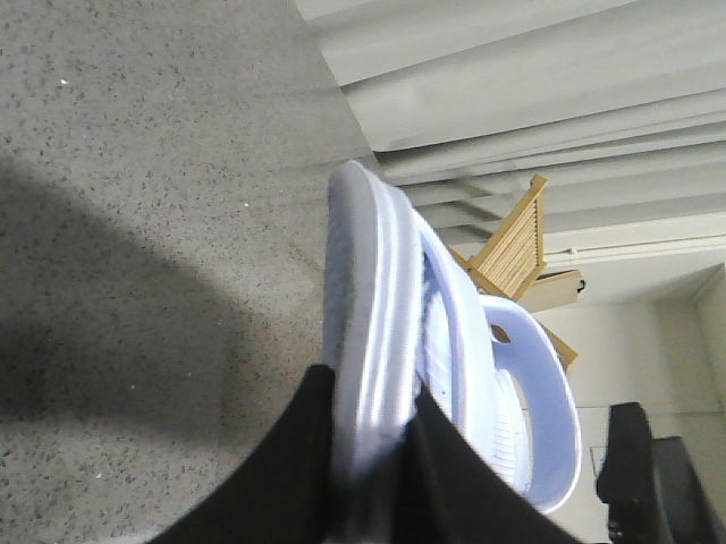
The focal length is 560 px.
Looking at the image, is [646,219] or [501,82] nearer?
[501,82]

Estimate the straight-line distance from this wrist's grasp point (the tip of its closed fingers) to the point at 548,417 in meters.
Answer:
0.173

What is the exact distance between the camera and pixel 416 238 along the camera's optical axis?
0.397ft

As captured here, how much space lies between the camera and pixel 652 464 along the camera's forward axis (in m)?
0.379

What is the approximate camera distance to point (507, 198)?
112.5 centimetres

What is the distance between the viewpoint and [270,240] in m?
0.499

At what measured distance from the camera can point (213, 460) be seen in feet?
1.227

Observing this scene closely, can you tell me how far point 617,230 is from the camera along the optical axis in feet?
4.041

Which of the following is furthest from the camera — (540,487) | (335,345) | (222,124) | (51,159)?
(222,124)

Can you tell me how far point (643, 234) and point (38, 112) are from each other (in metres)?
1.254

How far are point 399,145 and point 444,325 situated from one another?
817 millimetres

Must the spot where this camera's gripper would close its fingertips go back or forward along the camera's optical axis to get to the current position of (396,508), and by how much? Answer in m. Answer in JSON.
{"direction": "back", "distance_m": 0.025}

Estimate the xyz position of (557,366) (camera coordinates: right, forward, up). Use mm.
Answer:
(87, 252, -53)

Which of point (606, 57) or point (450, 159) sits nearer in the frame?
point (606, 57)

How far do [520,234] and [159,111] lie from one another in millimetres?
779

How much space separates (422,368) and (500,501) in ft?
0.264

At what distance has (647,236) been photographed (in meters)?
1.254

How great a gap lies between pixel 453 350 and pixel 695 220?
124.6 cm

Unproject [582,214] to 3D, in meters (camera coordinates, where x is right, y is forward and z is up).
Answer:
(0.456, 1.172, 0.072)

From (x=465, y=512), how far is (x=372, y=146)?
88.4 centimetres

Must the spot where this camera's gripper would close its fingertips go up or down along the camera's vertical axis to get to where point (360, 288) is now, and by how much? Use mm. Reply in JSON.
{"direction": "up", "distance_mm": 25}

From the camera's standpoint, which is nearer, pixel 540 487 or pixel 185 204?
pixel 540 487

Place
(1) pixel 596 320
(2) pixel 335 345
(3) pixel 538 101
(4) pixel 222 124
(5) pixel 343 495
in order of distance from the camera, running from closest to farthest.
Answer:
1. (5) pixel 343 495
2. (2) pixel 335 345
3. (4) pixel 222 124
4. (3) pixel 538 101
5. (1) pixel 596 320

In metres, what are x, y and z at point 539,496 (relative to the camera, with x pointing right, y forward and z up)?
(0.073, 0.234, -0.103)

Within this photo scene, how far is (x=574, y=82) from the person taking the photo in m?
0.785

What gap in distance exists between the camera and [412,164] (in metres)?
1.008

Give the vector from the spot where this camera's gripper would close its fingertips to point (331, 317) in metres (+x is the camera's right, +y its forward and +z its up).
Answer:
(-0.006, 0.002, 0.018)
